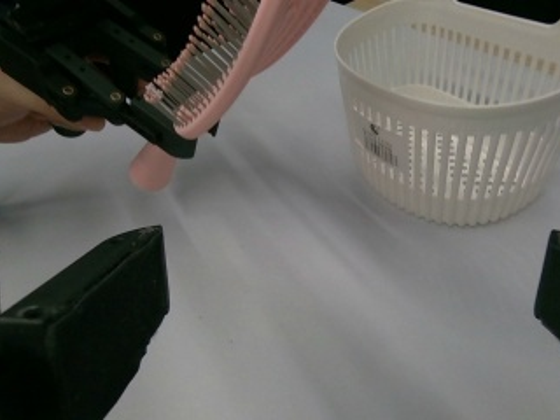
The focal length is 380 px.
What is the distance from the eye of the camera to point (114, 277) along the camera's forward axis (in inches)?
2.74

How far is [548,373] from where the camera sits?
0.596ft

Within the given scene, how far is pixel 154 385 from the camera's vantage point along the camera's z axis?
9.09 inches

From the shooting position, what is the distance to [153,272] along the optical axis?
82 millimetres

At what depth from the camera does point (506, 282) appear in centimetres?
21.8

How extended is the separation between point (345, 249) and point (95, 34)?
206 millimetres

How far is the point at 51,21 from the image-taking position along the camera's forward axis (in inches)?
8.54

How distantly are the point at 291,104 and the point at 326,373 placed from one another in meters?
0.28

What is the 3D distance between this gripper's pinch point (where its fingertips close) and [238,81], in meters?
0.07

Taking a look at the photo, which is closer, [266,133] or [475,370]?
[475,370]

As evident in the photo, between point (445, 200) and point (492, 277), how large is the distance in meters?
0.06

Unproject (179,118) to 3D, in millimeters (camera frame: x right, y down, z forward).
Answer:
(-49, -45, 191)

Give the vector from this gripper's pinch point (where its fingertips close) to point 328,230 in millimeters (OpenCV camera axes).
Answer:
(17, 8, 166)

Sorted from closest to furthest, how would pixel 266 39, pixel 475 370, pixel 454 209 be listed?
pixel 266 39 → pixel 475 370 → pixel 454 209

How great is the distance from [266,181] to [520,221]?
0.20m

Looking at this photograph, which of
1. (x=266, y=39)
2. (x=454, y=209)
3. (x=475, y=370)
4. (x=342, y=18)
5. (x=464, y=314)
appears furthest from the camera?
(x=342, y=18)

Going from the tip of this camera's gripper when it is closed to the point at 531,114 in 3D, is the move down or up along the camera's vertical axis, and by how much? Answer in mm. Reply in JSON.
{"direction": "up", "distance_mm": 54}

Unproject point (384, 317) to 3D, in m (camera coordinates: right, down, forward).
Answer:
(0.063, 0.065, 0.223)

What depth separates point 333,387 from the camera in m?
0.20

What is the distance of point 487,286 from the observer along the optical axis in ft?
0.72

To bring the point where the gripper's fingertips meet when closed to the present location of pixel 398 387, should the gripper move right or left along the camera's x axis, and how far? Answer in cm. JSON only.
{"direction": "right", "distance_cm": 4.4}

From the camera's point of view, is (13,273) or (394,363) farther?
(13,273)

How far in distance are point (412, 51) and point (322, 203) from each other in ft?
0.48

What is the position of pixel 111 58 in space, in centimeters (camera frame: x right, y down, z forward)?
(-10.5, -9.5, 24.8)

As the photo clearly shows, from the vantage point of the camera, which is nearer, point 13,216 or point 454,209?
point 454,209

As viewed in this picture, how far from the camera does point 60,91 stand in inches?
8.10

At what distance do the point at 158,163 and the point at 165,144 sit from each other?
0.160 feet
